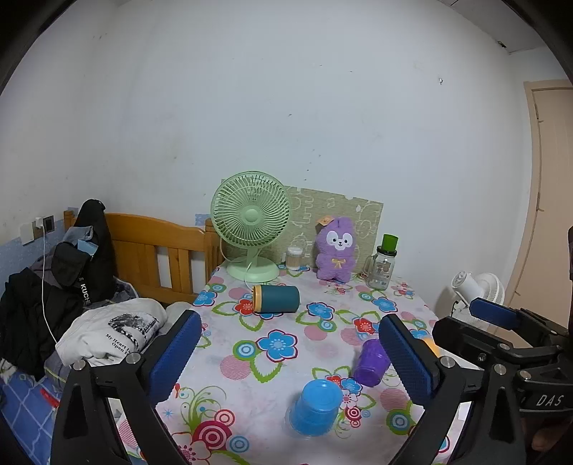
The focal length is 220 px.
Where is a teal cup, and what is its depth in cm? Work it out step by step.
Position in the image: (275, 298)
Opposite edges: (252, 299), (300, 299)
Size in the image = 300 - 252 = 48 px
Actual size: about 11.6 cm
Depth = focal length * actual size / size in the image = 220 * 11.6 / 48 = 53.2 cm
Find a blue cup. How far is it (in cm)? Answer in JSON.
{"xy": [315, 408], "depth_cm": 21.2}
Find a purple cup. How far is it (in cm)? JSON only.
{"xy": [372, 362], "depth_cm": 32.1}
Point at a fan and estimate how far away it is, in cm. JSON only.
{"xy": [250, 218], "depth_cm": 55.4}
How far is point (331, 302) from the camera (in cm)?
60.4
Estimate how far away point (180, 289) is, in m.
0.836
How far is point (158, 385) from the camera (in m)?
0.060
